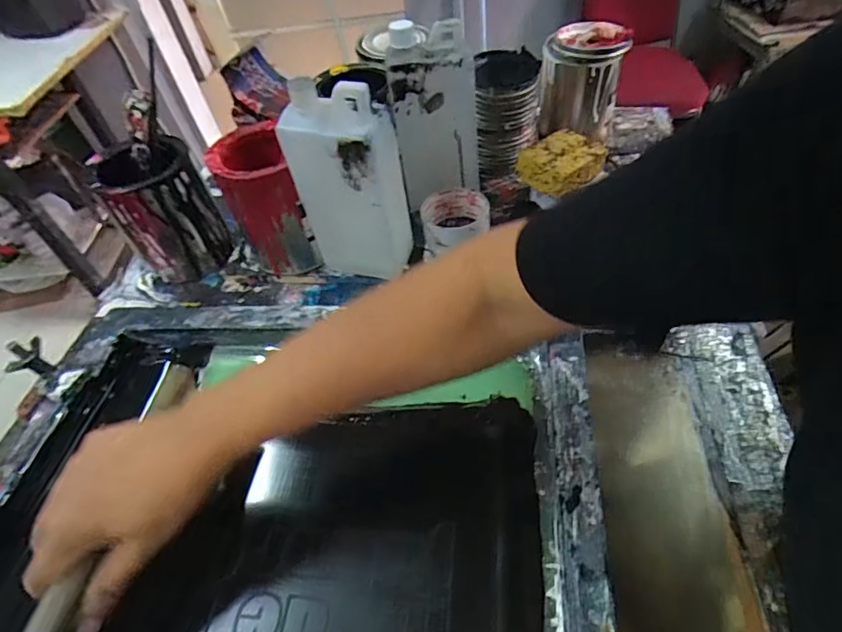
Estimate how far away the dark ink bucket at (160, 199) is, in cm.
58.5
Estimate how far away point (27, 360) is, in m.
0.454
